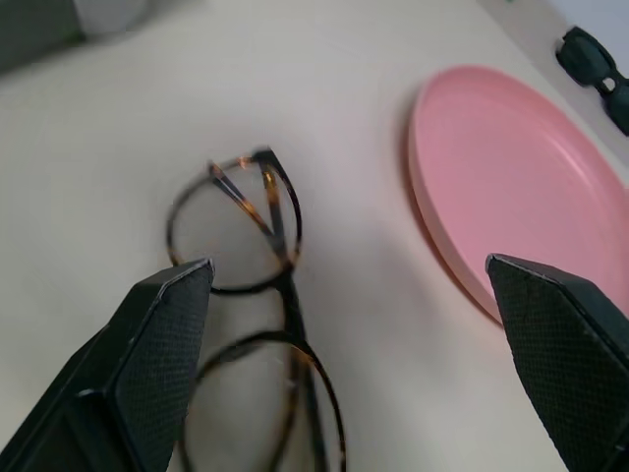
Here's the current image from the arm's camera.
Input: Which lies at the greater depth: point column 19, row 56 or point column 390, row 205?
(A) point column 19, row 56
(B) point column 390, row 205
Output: (B)
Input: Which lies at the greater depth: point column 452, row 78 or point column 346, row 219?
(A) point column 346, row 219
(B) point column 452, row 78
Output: (B)
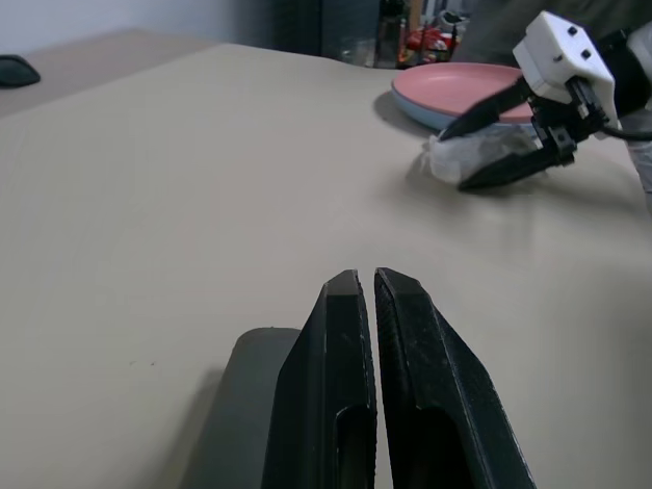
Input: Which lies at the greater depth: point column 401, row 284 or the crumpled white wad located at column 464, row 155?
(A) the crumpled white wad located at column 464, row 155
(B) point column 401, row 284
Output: (A)
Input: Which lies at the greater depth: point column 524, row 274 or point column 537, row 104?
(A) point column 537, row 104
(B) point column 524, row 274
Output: (A)
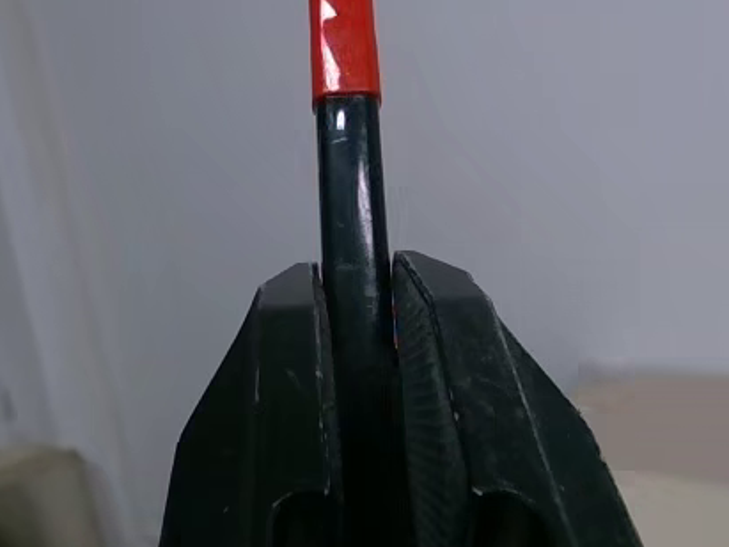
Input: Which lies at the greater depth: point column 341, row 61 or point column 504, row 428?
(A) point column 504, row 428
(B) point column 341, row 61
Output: (B)
